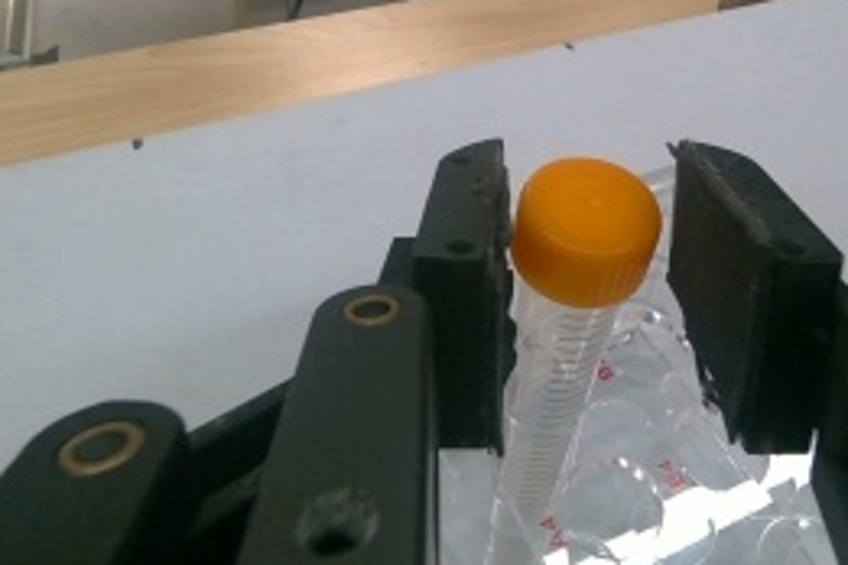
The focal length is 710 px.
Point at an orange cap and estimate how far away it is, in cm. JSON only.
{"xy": [589, 219], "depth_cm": 8.5}
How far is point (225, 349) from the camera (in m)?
0.22
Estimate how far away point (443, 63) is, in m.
0.37
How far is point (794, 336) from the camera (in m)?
0.08
